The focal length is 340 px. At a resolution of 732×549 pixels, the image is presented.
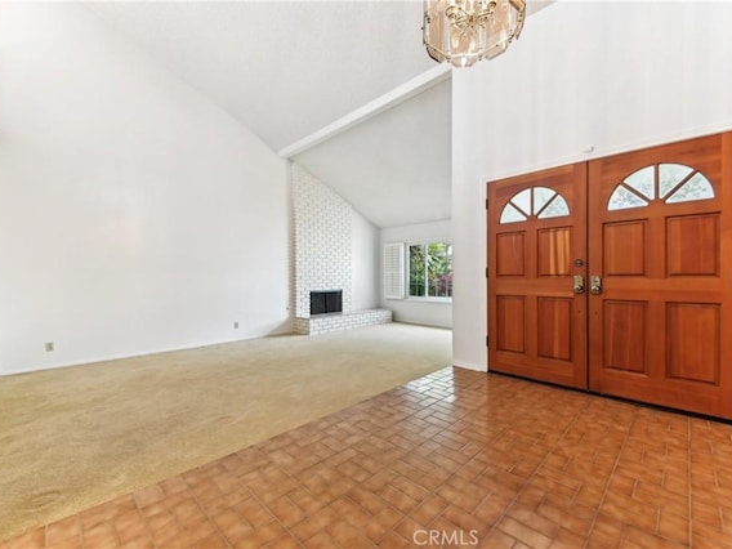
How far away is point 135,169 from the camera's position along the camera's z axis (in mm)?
5033

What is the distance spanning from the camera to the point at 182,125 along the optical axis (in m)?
5.48

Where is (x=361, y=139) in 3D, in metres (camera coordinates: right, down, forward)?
(-0.07, -2.38, 5.93)

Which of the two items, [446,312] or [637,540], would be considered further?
[446,312]

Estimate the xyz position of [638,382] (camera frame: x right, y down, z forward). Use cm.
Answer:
(230, 91, 278)

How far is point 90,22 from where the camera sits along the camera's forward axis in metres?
4.69

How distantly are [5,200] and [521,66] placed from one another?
19.9 ft

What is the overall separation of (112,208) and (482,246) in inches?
200

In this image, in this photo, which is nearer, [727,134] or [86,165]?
[727,134]

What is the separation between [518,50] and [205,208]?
4981 mm

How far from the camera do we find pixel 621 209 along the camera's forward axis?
286cm

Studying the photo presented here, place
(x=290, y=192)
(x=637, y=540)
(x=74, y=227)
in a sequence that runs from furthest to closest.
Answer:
(x=290, y=192) > (x=74, y=227) > (x=637, y=540)

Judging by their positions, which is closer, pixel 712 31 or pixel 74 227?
pixel 712 31

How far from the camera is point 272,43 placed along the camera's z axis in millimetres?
4480

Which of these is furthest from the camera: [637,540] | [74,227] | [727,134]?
[74,227]

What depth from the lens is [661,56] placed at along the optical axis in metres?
2.65

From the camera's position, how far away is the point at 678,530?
144 centimetres

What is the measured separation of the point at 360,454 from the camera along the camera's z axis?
2.11 meters

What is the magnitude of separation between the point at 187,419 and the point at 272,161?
517 centimetres

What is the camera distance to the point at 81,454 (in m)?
2.25

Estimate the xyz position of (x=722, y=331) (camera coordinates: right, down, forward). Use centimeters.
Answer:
(263, 42, 242)

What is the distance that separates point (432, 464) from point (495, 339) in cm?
204

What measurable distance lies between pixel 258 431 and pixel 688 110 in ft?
13.5
